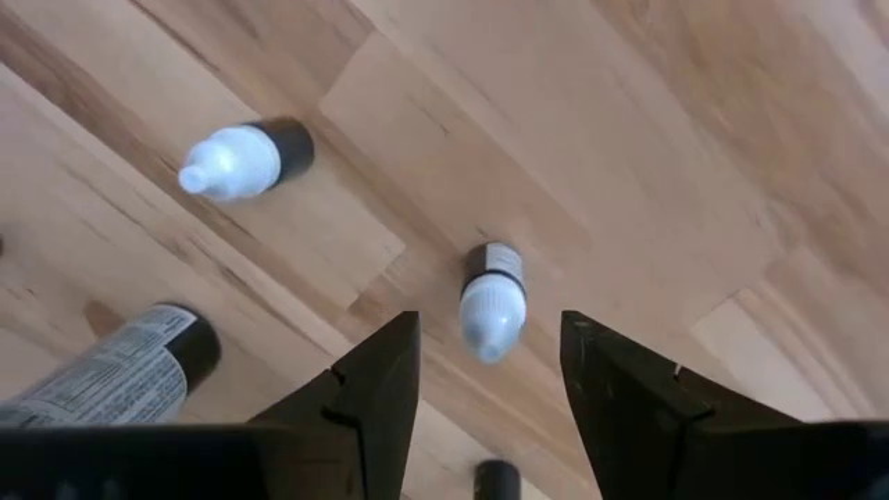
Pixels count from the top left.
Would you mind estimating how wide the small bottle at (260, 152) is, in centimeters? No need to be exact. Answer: 2
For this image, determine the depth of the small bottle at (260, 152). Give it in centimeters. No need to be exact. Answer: 11
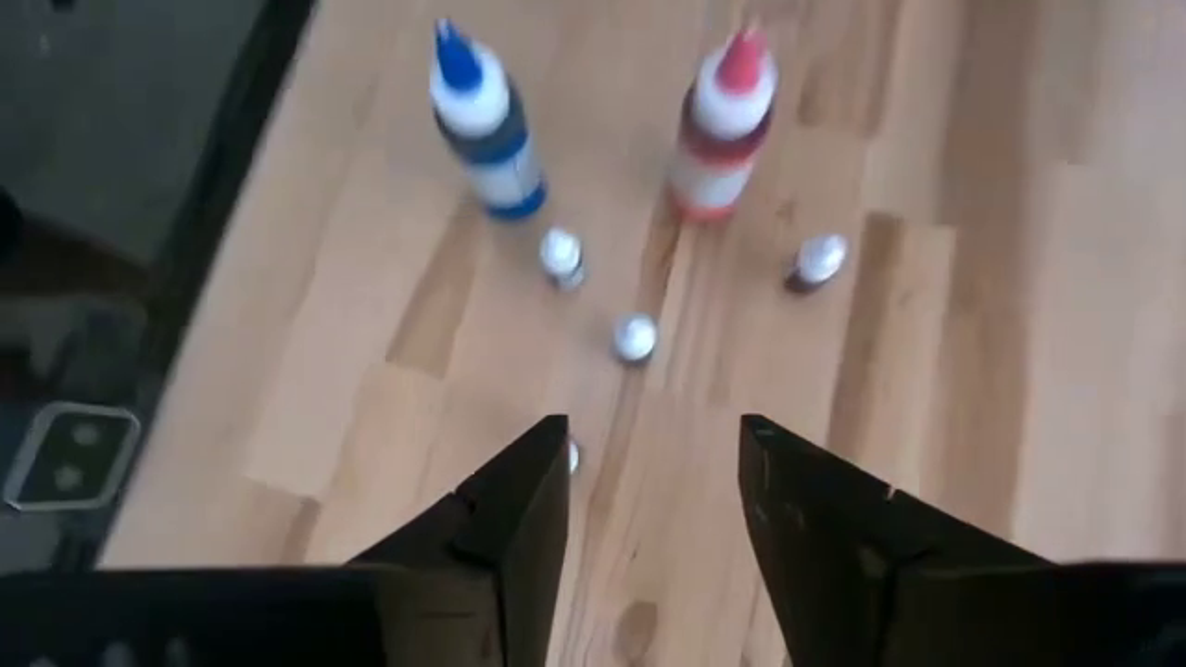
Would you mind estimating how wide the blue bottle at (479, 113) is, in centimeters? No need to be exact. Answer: 3
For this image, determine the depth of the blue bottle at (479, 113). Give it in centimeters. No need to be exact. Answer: 22
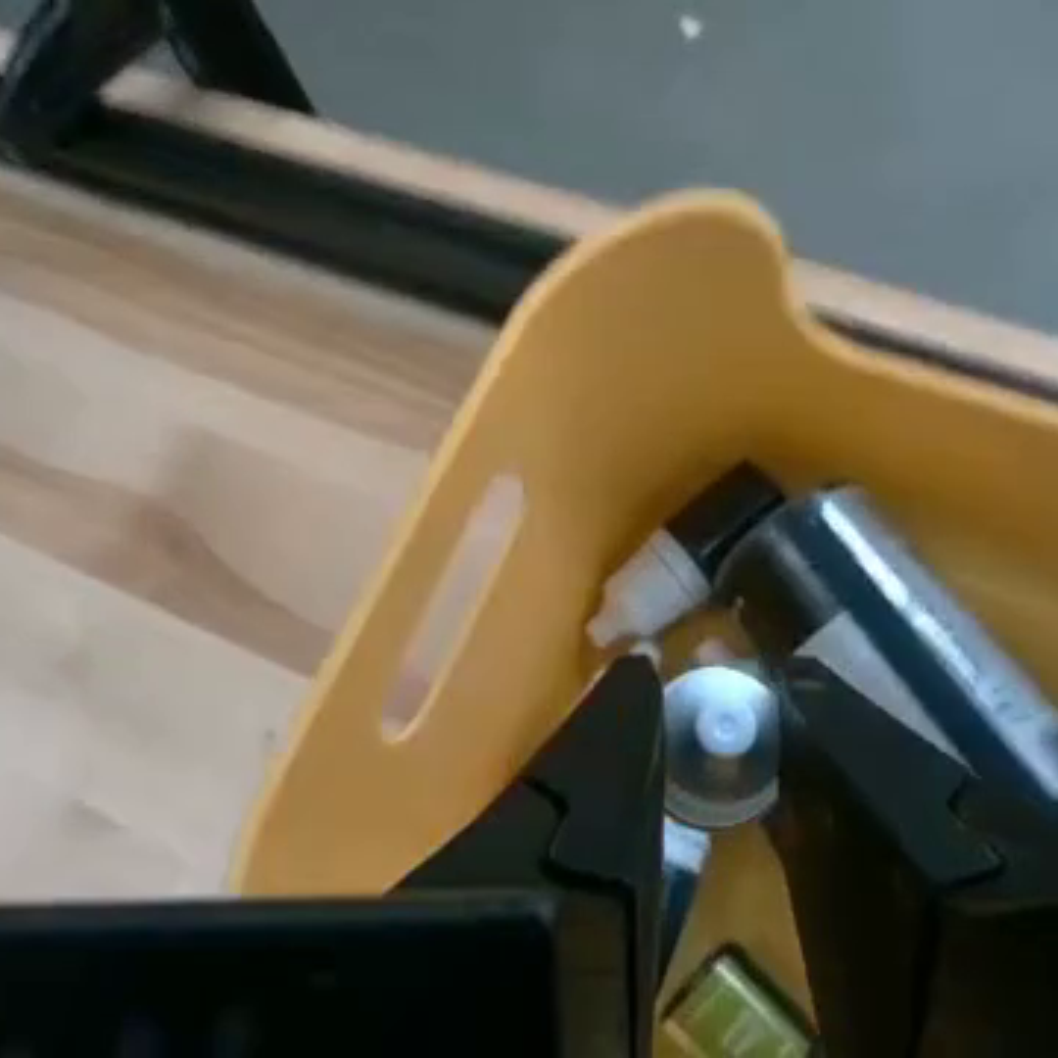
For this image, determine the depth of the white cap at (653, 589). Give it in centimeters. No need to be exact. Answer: 19
